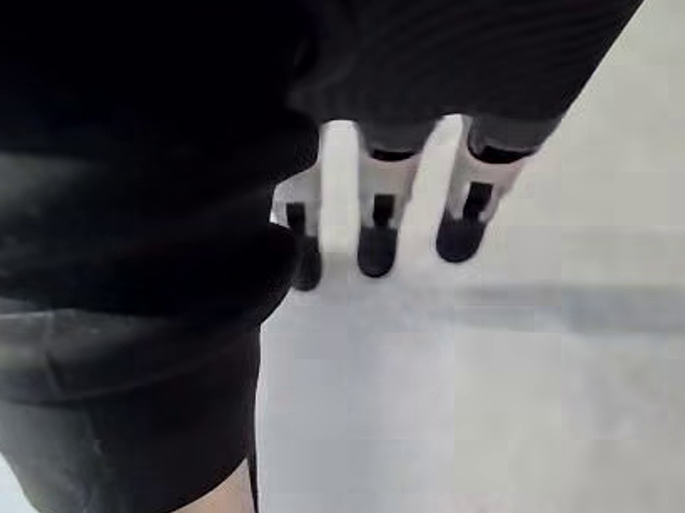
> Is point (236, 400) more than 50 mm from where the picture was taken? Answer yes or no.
yes
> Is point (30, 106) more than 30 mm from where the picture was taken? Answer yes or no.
yes
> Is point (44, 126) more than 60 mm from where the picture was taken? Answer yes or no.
no
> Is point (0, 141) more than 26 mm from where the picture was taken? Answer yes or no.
yes
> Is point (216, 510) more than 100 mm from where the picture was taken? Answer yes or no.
no
